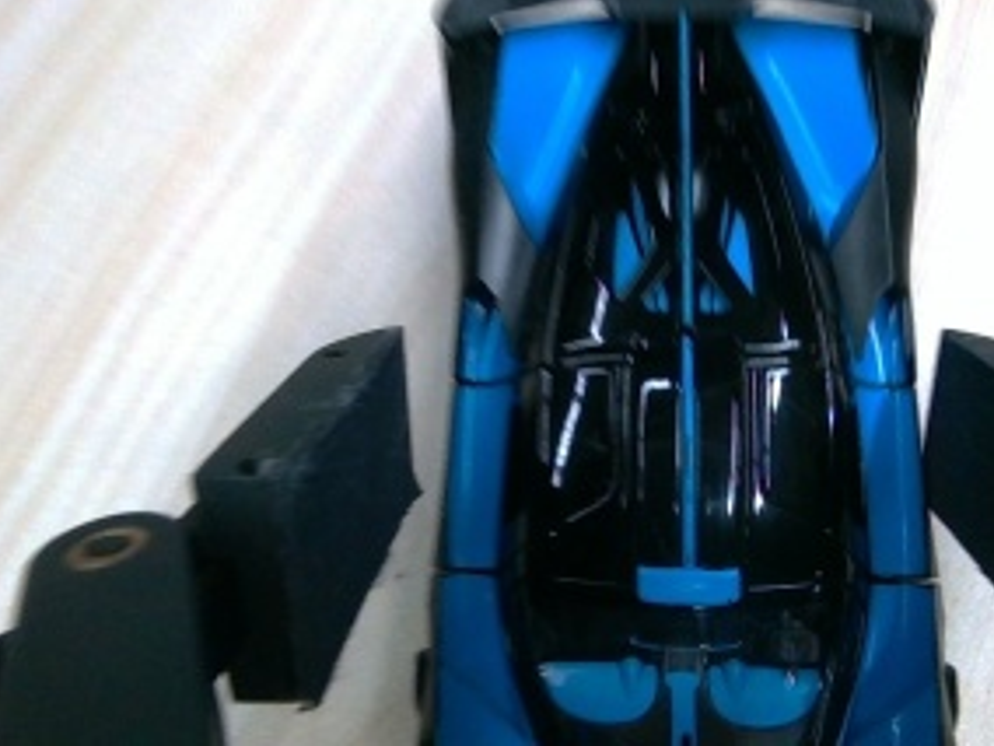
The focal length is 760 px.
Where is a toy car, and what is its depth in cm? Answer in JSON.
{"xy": [687, 597], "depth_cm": 8.6}
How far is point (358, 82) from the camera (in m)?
0.14
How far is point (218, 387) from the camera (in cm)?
12.8
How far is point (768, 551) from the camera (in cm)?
9.2
